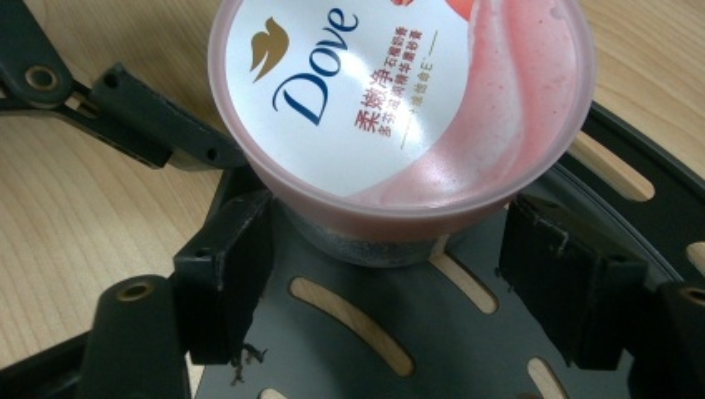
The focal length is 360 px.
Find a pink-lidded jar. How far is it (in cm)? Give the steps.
Position in the image: (403, 105)
Edge pixels: (226, 123), (581, 123)
Apparent size = 581 - 226 = 355 px
Actual size ≈ 8.4 cm
Depth = focal length * actual size / apparent size = 360 * 8.4 / 355 = 8.5 cm
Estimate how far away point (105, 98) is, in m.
0.082
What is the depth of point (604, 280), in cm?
6.5
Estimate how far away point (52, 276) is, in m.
0.144
